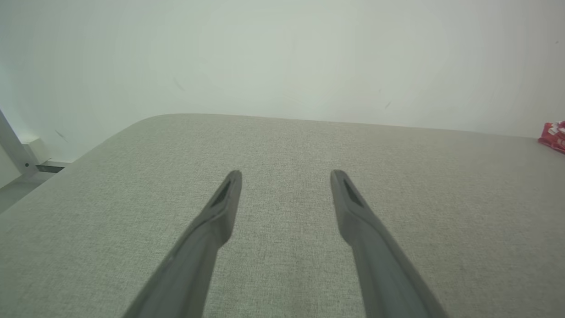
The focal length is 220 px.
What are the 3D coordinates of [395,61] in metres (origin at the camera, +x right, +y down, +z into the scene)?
(0.296, -0.255, 0.589)

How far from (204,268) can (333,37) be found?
62.9 centimetres

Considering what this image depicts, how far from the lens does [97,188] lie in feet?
0.88

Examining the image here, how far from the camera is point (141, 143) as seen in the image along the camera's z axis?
36.8 centimetres

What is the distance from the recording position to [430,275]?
0.19 meters

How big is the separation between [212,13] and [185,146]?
15.80 inches

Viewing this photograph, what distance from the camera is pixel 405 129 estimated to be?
0.45 meters

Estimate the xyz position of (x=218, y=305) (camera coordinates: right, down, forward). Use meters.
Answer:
(-0.051, 0.116, 0.167)

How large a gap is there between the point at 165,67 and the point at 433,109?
0.77 metres

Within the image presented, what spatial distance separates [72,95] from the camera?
674 millimetres

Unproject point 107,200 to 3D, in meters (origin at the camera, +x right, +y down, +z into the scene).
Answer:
(-0.205, 0.048, 0.251)

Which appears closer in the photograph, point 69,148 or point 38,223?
point 38,223

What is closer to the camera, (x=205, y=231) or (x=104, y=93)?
(x=205, y=231)

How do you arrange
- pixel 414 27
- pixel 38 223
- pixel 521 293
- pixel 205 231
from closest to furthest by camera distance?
pixel 205 231 < pixel 521 293 < pixel 38 223 < pixel 414 27

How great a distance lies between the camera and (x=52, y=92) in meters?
0.67

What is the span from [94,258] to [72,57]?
719 mm

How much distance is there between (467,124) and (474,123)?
2.0 cm

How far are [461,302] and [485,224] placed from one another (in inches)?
4.25

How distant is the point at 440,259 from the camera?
0.651ft

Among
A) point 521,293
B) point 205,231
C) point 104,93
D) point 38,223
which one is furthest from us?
point 104,93

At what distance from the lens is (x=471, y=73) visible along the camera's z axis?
586 millimetres

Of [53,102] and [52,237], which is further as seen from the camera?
[53,102]

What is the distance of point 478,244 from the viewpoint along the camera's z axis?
0.21 m
